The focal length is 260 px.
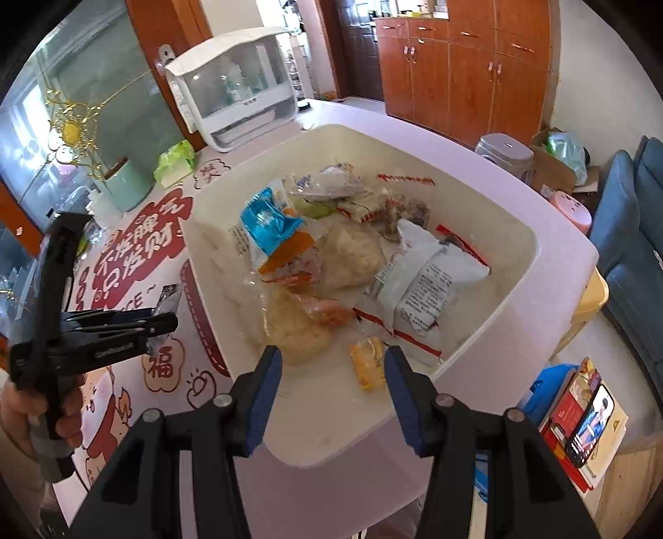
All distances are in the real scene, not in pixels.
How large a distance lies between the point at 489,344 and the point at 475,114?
1.775 meters

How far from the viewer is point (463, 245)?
0.755ft

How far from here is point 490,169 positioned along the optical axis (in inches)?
12.98

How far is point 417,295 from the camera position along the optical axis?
0.182 m

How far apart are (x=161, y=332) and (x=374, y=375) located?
187mm

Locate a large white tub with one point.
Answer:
(551, 265)

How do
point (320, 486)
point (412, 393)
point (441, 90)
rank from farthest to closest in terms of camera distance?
point (441, 90)
point (320, 486)
point (412, 393)

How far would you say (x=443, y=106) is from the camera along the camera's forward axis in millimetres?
1378

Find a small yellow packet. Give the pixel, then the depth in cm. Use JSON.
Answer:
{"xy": [366, 365], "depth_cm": 19.6}

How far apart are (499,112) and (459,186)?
1607 mm

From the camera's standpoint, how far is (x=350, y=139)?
29.8cm

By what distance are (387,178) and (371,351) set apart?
0.173 meters

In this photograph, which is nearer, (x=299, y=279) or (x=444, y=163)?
(x=299, y=279)

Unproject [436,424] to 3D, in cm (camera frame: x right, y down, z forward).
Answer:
(3.4, 4.5, 6.9)

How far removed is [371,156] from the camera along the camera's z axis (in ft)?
0.934

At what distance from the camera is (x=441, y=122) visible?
1.504m

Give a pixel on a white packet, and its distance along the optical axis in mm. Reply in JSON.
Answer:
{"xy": [431, 282], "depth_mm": 179}

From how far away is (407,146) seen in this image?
394mm

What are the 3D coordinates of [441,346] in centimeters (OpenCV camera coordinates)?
(9.4, 5.3, 20.1)

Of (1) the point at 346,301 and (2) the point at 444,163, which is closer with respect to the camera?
(1) the point at 346,301
